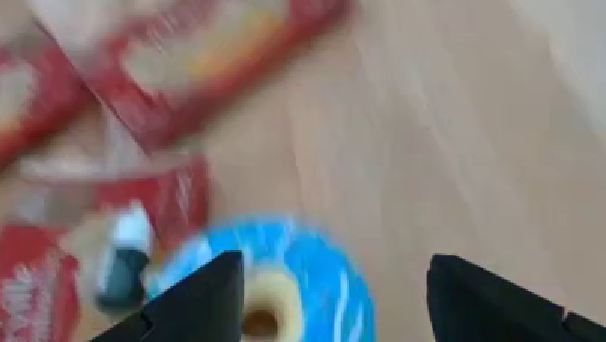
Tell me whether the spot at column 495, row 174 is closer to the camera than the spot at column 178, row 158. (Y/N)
Y

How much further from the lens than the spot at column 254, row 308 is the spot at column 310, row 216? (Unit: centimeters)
5.9

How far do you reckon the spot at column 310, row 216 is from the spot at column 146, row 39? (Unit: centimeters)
15.1

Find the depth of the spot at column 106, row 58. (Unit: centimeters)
28.1

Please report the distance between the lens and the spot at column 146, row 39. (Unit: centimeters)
28.7

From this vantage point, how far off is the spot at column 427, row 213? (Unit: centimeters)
21.6

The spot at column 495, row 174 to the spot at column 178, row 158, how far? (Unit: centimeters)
15.7

